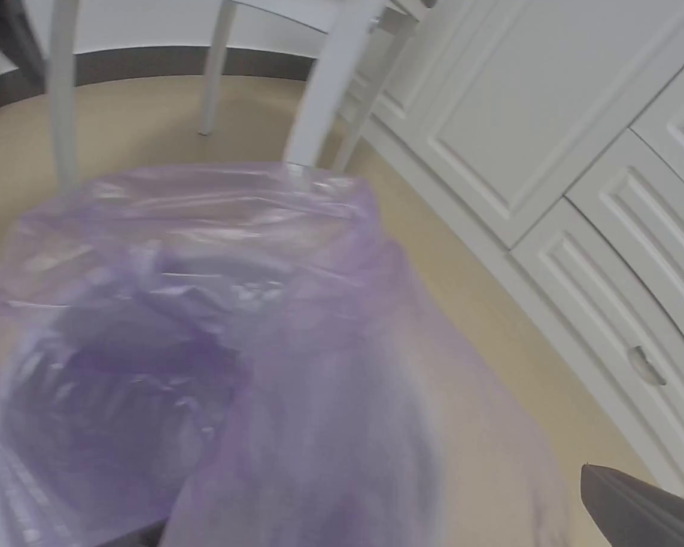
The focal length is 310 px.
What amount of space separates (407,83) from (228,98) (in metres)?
0.495

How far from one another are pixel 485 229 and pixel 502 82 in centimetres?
33.9

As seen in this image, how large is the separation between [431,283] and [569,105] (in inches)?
17.90

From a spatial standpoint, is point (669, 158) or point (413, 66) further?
point (413, 66)

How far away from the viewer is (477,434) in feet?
1.299

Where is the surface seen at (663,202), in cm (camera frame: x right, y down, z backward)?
(53.7, -15.1, -34.9)

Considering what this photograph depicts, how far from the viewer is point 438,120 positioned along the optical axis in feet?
2.332

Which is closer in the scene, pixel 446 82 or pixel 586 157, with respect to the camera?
pixel 586 157

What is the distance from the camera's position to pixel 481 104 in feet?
2.003

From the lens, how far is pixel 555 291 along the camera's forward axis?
56.3cm

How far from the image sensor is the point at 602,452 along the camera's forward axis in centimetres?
42.3

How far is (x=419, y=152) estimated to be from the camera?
0.781 meters

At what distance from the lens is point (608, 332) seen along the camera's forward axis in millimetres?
475

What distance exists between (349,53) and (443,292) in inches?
18.83

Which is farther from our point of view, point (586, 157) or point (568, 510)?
point (586, 157)

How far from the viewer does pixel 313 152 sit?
11.02 inches

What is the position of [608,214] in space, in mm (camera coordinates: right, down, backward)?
(483, -130, -438)

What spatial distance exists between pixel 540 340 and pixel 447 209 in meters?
0.403

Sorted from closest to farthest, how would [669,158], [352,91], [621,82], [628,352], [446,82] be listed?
[669,158] → [621,82] → [628,352] → [446,82] → [352,91]

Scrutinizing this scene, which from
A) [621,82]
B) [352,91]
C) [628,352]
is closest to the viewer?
[621,82]

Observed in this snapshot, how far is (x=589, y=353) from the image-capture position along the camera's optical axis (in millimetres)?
523

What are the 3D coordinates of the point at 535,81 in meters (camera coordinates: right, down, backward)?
(0.358, -0.409, -0.501)

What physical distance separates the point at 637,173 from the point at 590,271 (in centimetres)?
21.6
